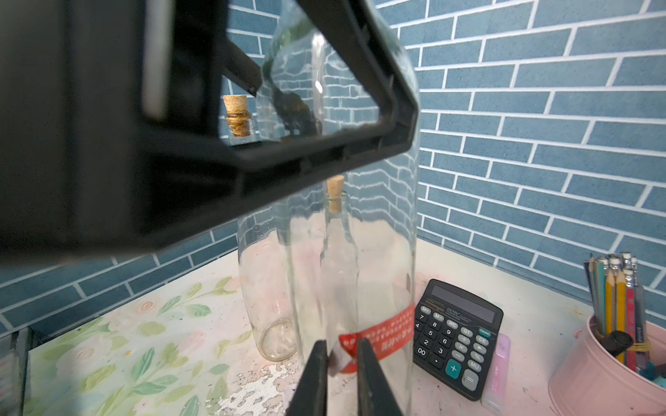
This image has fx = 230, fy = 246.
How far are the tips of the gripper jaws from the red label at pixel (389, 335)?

2.4 centimetres

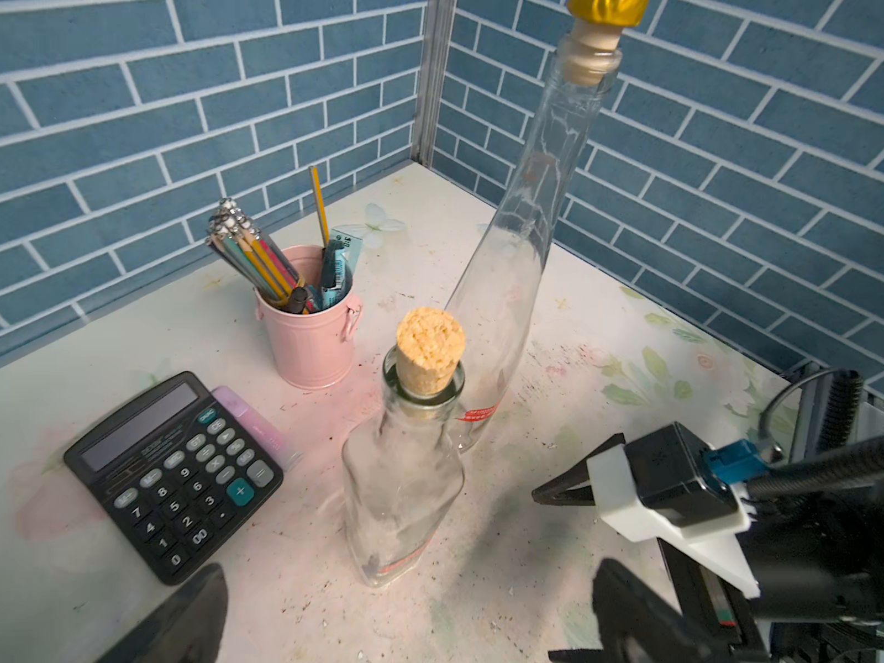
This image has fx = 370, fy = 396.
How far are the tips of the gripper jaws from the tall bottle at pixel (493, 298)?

18.0 centimetres

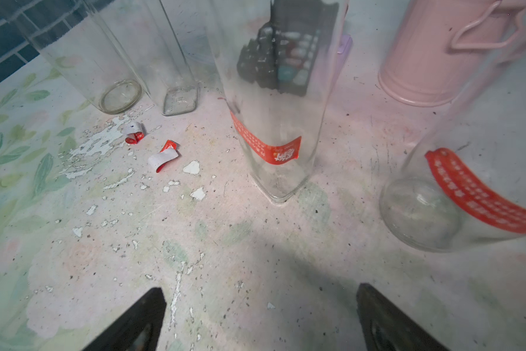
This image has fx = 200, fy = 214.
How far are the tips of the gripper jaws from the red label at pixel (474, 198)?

13.5 centimetres

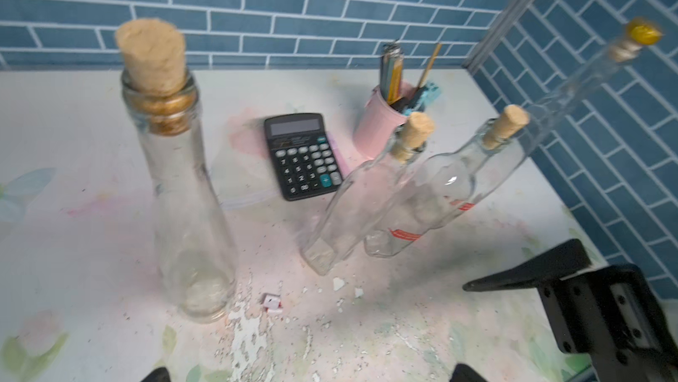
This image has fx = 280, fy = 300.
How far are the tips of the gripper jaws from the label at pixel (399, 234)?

32.2 centimetres

